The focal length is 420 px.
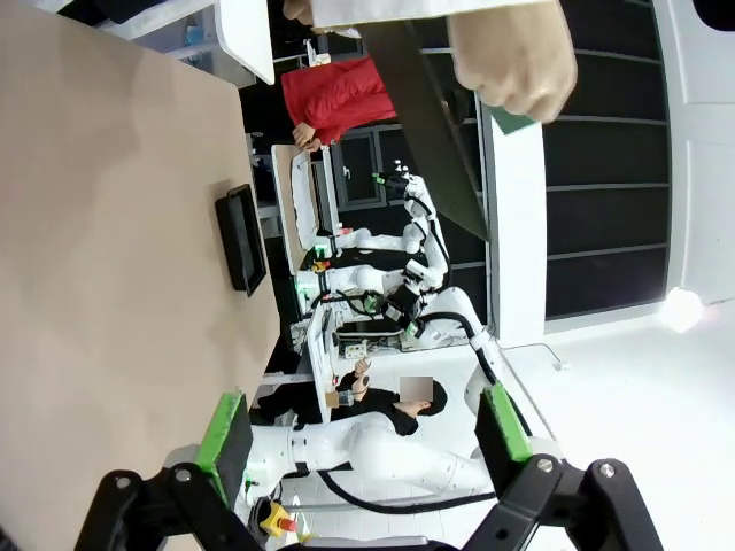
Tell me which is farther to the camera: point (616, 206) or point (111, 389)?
point (616, 206)

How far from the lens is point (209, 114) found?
64.8 centimetres

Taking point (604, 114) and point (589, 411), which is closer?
point (589, 411)

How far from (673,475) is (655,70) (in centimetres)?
479.2

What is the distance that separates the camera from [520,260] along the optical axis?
4750mm

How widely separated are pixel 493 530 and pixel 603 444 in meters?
3.965

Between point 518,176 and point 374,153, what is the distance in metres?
1.664

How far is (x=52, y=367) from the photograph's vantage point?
9.74 inches

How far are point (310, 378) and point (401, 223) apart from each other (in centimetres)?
302.3

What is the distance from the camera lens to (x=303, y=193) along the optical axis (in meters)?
2.293

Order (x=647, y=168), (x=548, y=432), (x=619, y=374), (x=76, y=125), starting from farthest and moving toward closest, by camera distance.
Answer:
(x=647, y=168) → (x=619, y=374) → (x=548, y=432) → (x=76, y=125)

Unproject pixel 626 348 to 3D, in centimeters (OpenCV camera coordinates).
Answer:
(323.0, 83.0, 445.0)

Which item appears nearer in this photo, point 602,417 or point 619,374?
point 602,417

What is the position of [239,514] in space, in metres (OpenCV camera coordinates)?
(-0.298, 0.545, 0.838)

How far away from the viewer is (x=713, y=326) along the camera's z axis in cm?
416.9

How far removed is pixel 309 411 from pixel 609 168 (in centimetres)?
455.4

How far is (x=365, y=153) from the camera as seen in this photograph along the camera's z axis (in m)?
4.658

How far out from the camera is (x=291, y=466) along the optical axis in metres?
0.877

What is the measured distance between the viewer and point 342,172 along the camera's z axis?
4672mm

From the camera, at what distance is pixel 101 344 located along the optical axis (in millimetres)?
319

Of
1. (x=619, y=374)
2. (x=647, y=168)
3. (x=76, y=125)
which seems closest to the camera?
(x=76, y=125)

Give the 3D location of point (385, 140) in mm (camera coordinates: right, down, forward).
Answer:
(210, -1619, 4594)

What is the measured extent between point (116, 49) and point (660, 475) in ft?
13.114
